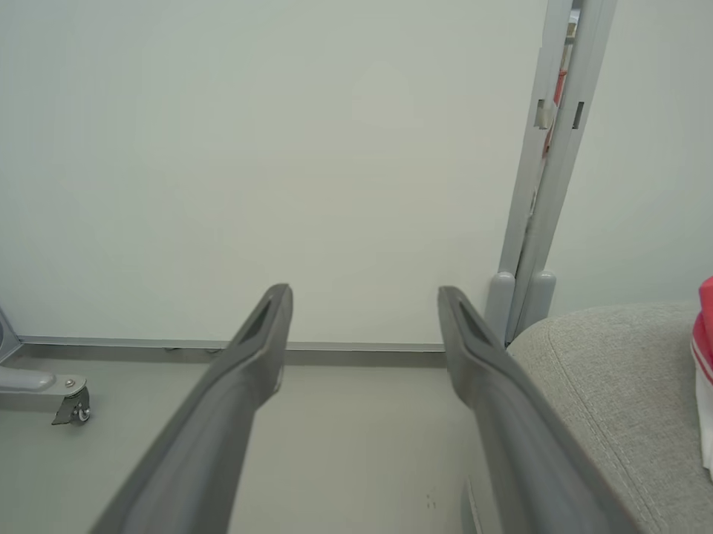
**Question:** Based on this photo, what's the distance between the cushion @ 604,386 and the surface at 454,211? Reply in plain English.
**Answer:** The real-world distance between the cushion @ 604,386 and the surface at 454,211 is approximately 350mm.

**Question:** Based on this photo, what's the distance between the surface at 516,90 and the surface at 662,67? Reply in plain English.
**Answer:** The real-world distance between the surface at 516,90 and the surface at 662,67 is approximately 192mm.

**Question:** Based on this photo, what's the distance between the surface at 215,300 and the surface at 624,209? Reply in plain English.
**Answer:** The real-world distance between the surface at 215,300 and the surface at 624,209 is approximately 696mm.

